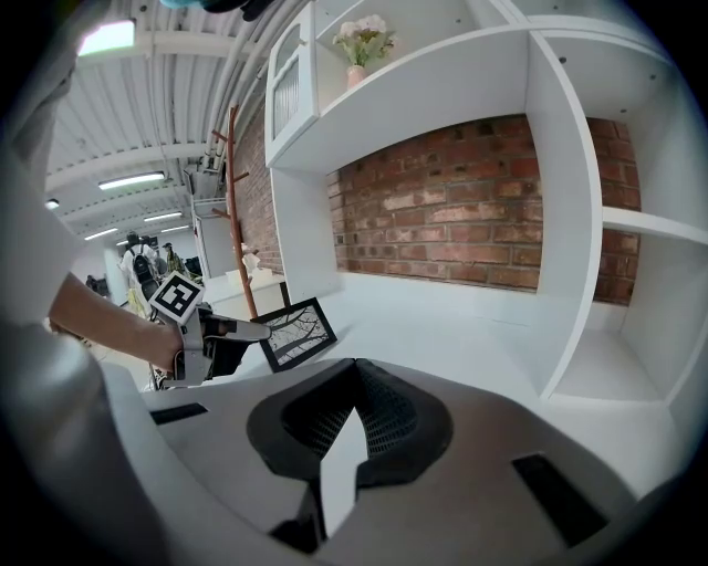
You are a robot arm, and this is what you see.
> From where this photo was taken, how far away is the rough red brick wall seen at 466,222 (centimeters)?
around 41.4 cm
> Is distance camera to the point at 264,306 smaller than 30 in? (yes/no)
no
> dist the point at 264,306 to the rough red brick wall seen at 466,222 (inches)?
around 47.5 in
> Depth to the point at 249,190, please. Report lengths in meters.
around 1.603 m
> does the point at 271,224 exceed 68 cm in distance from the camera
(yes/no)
yes
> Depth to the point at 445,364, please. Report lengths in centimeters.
around 25.7 cm
